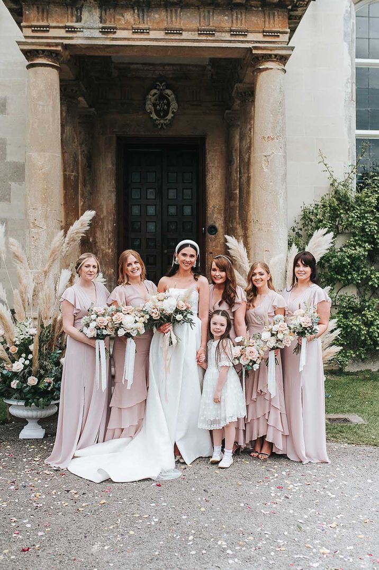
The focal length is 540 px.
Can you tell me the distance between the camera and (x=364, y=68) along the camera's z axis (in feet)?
35.6

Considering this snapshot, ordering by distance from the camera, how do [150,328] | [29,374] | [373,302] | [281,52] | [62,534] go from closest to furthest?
[62,534] < [150,328] < [29,374] < [281,52] < [373,302]

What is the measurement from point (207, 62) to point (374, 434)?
684 centimetres

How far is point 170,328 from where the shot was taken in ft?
16.3

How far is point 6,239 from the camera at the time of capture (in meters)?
9.73

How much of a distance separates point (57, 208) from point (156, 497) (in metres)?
4.39

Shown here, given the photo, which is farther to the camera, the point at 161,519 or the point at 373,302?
the point at 373,302

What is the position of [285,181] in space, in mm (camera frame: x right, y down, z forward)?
(1346, -1442, 7578)

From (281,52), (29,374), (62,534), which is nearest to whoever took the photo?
(62,534)

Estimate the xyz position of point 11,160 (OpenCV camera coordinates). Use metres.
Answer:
(-3.24, -2.27, 9.88)

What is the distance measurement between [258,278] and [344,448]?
1.99 metres

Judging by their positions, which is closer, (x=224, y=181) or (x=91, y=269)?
(x=91, y=269)

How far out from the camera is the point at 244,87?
8945 mm

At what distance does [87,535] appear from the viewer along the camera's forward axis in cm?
358

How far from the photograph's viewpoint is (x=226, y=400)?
4.88m

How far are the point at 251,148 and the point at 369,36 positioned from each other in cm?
396

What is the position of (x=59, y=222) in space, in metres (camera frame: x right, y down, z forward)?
(-1.77, -0.85, 7.32)

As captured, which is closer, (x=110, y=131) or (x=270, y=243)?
(x=270, y=243)

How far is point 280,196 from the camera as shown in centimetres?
746

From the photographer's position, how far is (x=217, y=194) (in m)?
10.4

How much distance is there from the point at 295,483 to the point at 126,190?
7.44 meters

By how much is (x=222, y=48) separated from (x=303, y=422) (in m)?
5.17

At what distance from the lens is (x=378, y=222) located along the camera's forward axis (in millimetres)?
9789
